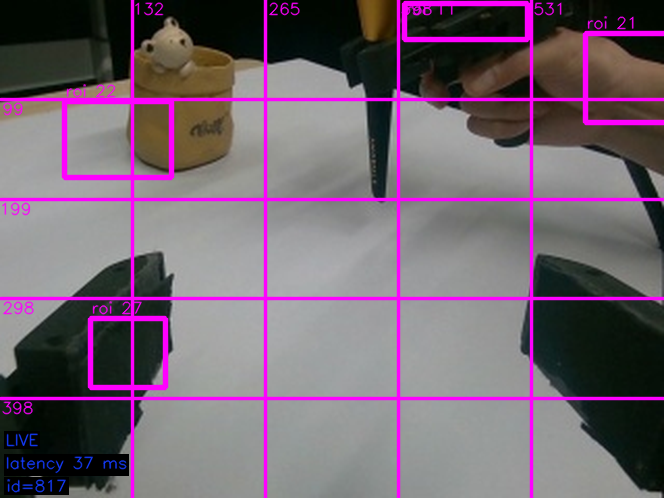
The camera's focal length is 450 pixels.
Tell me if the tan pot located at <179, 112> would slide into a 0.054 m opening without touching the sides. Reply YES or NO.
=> NO
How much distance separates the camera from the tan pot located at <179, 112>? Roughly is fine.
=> about 0.33 m
